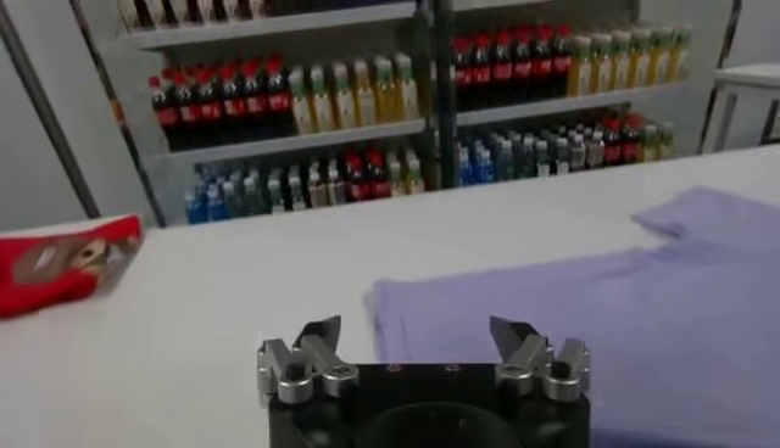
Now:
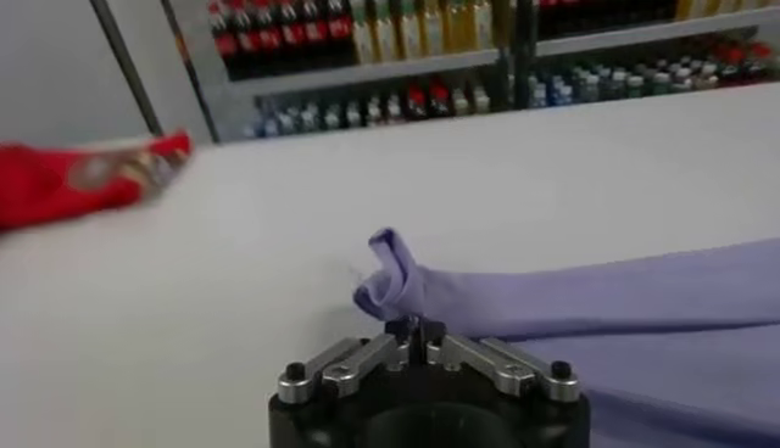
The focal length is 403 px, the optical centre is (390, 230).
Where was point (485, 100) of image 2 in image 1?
[416, 163]
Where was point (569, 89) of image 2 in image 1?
[488, 152]
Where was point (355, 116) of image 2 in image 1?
[296, 181]
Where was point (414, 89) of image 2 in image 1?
[352, 153]
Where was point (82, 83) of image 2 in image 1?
[0, 148]
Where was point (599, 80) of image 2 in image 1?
[512, 145]
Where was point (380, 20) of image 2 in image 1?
[318, 95]
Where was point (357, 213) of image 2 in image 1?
[305, 296]
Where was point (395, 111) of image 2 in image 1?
[334, 175]
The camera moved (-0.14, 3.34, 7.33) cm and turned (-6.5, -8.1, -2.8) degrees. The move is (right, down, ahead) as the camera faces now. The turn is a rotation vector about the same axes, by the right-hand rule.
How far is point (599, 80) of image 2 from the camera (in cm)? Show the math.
Match in image 1: (512, 145)
Lens distortion: small
Without the rotation = (512, 145) rotated by (6.5, 8.1, 2.8) degrees = (588, 98)
Shift in y = 98 - 80 = 18 px
Pixels from centre = 98 - 230 = -132 px
Depth = (focal length * move down - pixels from centre * move ahead) / shift = (403 * 3.34 - (-132) * 7.33) / 18 = (1346.02 - (-967.56)) / 18 = 2313.58 / 18 = 128.5 cm
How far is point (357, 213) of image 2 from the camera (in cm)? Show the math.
Match in image 1: (305, 296)
Lens distortion: small
Without the rotation = (305, 296) rotated by (6.5, 8.1, 2.8) degrees = (362, 246)
Shift in y = 246 - 213 = 33 px
Pixels from centre = 246 - 230 = 16 px
Depth = (focal length * move down - pixels from centre * move ahead) / shift = (403 * 3.34 - 16 * 7.33) / 33 = (1346.02 - 117.28) / 33 = 1228.74 / 33 = 37.2 cm
